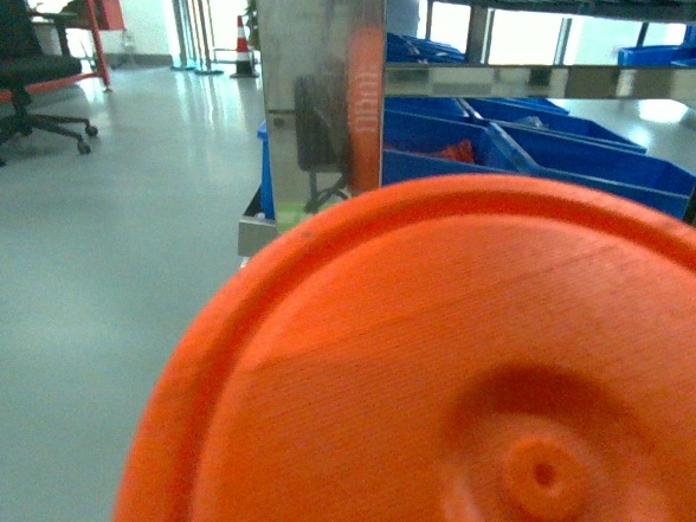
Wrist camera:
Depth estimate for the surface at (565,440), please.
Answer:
Roughly 7.3 cm.
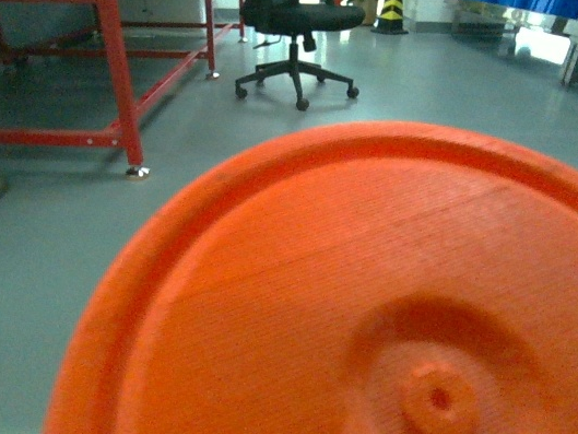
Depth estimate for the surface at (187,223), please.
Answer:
Roughly 11.0 cm.
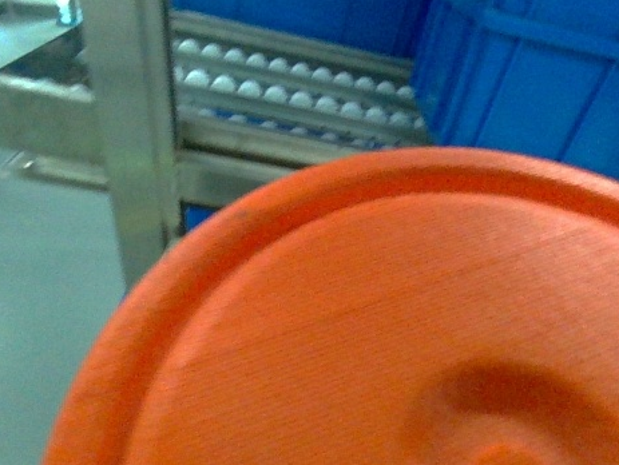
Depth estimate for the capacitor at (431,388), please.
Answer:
Roughly 8.1 cm.
